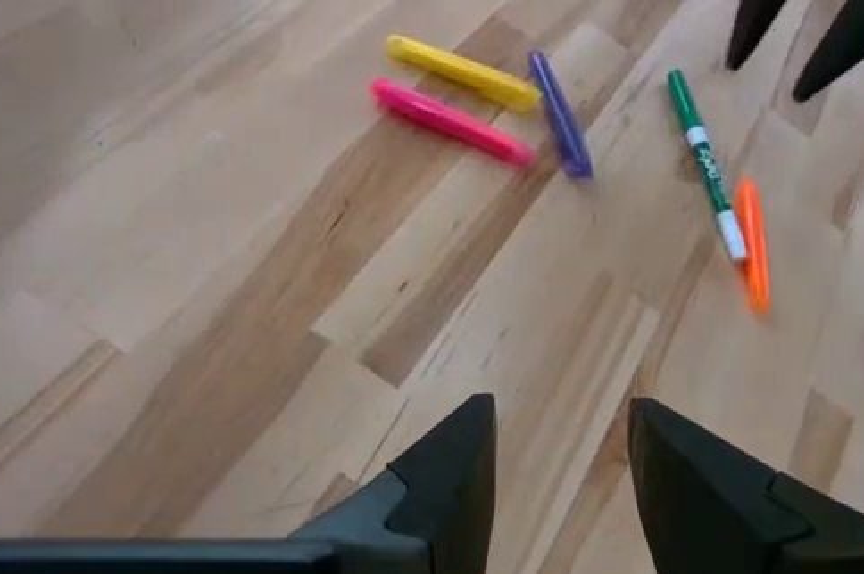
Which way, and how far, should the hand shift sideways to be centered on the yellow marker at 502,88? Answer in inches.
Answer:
left by 0.8
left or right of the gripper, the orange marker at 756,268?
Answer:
right
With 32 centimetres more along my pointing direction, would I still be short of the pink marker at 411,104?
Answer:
no
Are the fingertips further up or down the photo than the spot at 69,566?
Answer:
up
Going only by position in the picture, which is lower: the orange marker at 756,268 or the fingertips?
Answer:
the fingertips
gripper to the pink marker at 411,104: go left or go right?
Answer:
left
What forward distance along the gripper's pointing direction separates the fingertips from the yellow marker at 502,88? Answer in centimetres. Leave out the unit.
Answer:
24.5
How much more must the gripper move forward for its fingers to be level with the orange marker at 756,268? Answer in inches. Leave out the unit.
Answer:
8.9
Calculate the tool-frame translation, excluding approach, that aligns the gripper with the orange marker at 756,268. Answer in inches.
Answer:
right by 4.9, down by 1.0
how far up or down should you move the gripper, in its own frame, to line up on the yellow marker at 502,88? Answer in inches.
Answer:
up by 2.8
